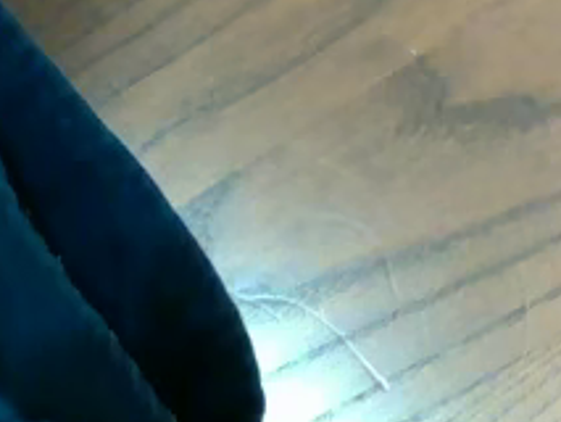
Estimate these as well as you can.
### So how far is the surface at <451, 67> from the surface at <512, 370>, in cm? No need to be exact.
About 9 centimetres

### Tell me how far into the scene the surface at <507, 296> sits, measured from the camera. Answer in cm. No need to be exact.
About 25 centimetres

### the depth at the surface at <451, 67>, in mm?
About 218 millimetres

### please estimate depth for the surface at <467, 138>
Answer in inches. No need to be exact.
About 9 inches

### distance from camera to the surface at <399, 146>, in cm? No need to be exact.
About 22 centimetres

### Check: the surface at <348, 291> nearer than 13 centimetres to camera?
No

